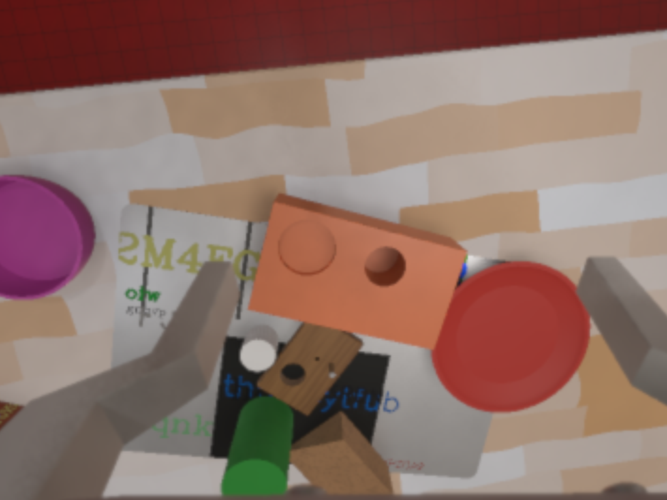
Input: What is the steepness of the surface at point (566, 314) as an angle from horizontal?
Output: Around 18°
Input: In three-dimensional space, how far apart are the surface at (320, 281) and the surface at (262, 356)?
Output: Around 3 inches
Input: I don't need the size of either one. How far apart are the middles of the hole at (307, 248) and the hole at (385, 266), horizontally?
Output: Around 2 inches
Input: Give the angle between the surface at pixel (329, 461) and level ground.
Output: Around 29°
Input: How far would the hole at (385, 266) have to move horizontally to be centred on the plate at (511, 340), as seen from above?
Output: Around 6 inches
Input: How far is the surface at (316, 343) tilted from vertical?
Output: Around 90°
